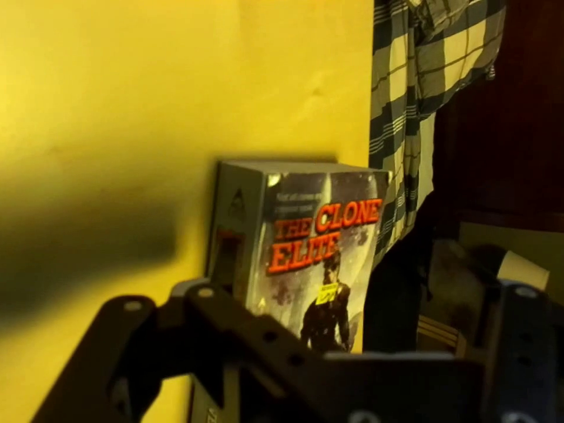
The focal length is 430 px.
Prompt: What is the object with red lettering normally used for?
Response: Reading

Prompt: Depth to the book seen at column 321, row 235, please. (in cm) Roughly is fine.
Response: 20cm.

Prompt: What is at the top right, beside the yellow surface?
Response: It is a plaid cloth or garment, dark with pale checks.

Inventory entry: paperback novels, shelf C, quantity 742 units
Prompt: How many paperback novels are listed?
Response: 742 units

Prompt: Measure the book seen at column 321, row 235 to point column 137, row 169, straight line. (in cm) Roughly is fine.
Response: 9cm.

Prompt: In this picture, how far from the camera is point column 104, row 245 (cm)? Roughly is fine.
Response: 14cm.

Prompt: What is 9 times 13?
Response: Nine times thirteen is 117.

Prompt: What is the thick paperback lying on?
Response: It is lying on a yellow-lit, light wooden surface.

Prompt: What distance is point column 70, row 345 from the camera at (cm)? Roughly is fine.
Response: 14cm.

